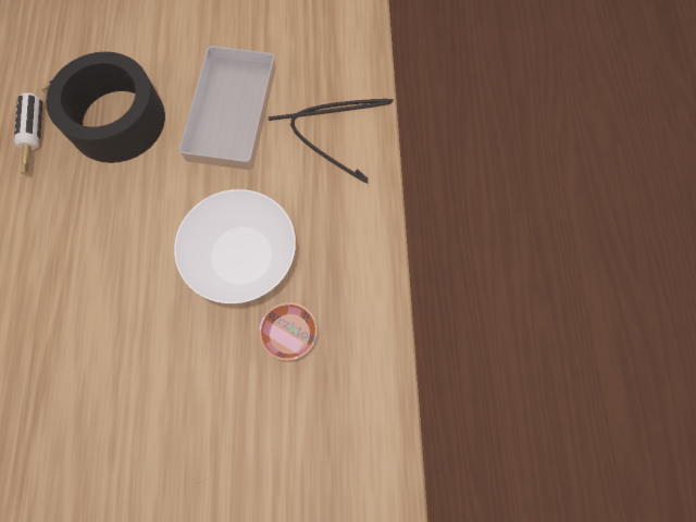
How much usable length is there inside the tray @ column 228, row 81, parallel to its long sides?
Approximately 134 mm
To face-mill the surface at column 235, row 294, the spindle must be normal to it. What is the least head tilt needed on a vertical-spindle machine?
Approximately 51°
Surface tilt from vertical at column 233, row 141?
Approximately 90°
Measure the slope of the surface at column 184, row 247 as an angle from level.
Approximately 55°
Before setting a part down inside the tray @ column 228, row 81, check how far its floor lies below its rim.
Approximately 16 mm
